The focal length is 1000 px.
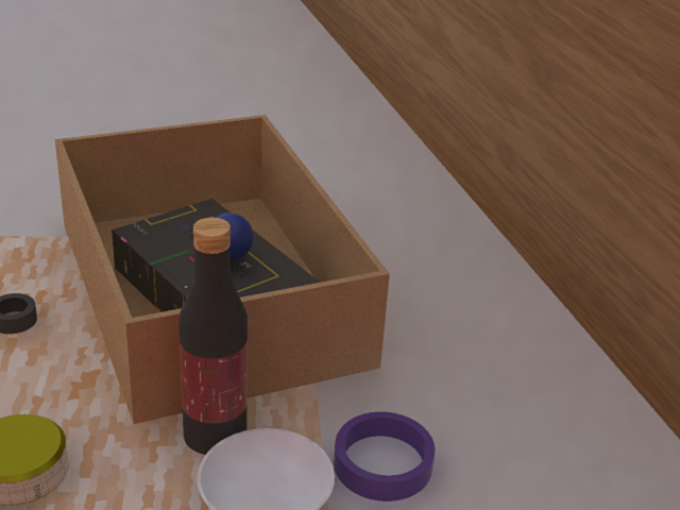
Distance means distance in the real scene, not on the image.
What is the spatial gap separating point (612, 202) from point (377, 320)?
0.315 m

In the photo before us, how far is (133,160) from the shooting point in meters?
1.240

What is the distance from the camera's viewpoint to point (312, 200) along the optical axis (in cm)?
114.8

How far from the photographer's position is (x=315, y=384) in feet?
3.384

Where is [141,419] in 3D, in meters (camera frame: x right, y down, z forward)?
(-0.190, 0.157, 0.969)

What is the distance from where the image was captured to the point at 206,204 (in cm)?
121.2

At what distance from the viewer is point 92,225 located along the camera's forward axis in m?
1.038

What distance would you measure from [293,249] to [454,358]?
26.8 centimetres

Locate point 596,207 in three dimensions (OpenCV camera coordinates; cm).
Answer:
(29.8, -5.5, 115.7)

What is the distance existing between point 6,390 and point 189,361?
0.230 meters

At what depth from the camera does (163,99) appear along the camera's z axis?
1592 mm

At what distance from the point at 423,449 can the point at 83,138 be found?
1.843 ft

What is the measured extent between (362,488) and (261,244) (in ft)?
1.136

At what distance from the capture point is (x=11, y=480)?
0.858 m

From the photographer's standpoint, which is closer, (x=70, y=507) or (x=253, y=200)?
(x=70, y=507)

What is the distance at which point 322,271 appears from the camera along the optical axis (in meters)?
1.158

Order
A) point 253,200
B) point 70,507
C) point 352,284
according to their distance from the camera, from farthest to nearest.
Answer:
point 253,200 → point 352,284 → point 70,507

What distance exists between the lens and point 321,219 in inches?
44.57

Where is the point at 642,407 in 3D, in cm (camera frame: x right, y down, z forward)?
(31.3, 15.8, 102.8)

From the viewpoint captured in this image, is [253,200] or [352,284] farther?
[253,200]

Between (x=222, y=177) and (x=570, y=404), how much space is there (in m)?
0.539

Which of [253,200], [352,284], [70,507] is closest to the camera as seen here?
[70,507]
